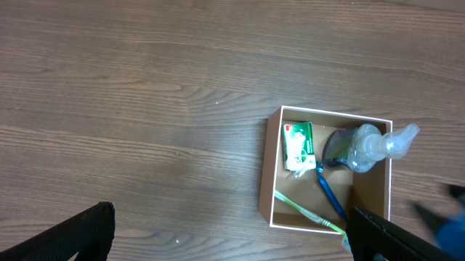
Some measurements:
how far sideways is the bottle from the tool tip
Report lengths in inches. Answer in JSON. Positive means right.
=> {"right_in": 7.6}
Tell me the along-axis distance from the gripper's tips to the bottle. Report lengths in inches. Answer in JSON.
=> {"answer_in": 9.6}
